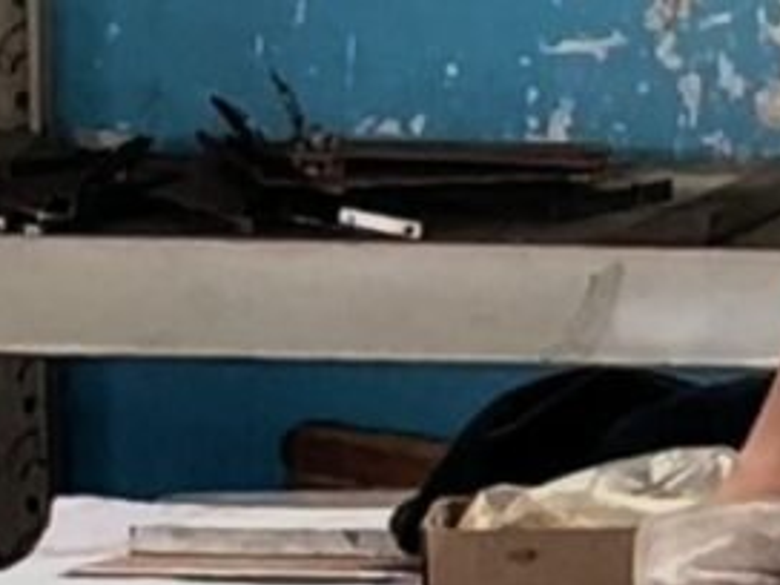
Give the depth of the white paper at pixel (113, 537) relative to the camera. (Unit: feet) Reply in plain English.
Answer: From the viewpoint of this photo, the white paper at pixel (113, 537) is 11.1 ft away.
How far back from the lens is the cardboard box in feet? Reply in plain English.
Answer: From the lens, the cardboard box is about 10.2 ft away.
